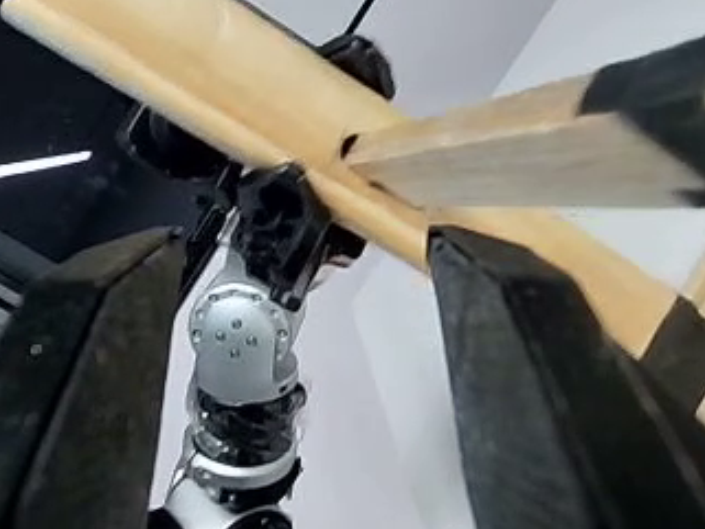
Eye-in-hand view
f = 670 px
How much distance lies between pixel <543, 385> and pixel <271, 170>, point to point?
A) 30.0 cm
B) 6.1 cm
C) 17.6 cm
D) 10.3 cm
C
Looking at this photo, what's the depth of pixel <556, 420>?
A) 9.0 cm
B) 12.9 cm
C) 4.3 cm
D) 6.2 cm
D
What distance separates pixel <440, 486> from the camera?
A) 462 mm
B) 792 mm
A
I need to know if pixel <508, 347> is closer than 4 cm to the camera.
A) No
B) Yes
A
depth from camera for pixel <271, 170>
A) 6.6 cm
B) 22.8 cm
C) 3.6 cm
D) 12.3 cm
B
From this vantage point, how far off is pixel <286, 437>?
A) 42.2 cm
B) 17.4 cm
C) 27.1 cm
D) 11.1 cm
A
